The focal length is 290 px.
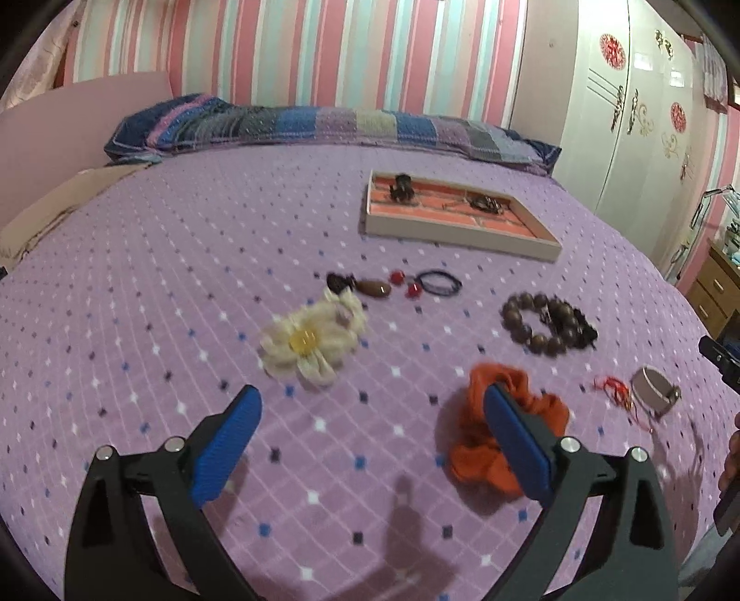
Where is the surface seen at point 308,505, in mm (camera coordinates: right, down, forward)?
(-36, 116, 131)

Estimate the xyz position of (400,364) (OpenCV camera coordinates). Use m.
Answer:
(0.024, 0.049, 0.222)

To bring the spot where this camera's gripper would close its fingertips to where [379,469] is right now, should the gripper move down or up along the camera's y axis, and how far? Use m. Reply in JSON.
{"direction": "down", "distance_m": 0.068}

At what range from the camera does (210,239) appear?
0.35 meters

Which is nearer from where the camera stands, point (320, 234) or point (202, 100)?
point (320, 234)

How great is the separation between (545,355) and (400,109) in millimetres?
1697

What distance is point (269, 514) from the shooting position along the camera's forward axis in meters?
0.12

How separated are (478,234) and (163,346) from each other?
16.31 inches

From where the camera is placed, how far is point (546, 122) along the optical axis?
3.470 feet

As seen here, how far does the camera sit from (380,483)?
0.15 m

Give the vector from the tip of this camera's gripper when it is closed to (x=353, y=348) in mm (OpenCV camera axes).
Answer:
(-13, 2, 99)

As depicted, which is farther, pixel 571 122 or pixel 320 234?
pixel 571 122

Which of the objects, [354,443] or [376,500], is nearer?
[376,500]

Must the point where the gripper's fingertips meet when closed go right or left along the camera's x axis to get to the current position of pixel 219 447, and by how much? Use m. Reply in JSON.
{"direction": "left", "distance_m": 0.046}

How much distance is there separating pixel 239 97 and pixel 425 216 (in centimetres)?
166.5

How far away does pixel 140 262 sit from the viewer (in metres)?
0.29

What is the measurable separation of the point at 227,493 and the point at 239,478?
0.01m

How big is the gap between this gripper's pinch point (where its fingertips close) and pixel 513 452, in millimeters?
73

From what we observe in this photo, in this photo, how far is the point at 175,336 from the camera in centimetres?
21.4

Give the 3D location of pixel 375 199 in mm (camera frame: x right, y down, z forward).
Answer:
(9, -197, 512)

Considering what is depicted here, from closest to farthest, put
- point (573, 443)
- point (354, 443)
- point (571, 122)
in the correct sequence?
point (573, 443)
point (354, 443)
point (571, 122)

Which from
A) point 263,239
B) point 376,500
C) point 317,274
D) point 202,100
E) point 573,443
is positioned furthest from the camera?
point 202,100

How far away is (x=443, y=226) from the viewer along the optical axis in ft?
1.26

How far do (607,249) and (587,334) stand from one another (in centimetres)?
46.3

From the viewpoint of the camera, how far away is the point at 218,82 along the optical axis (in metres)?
1.19

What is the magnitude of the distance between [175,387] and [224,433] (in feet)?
0.48

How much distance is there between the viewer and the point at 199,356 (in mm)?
202
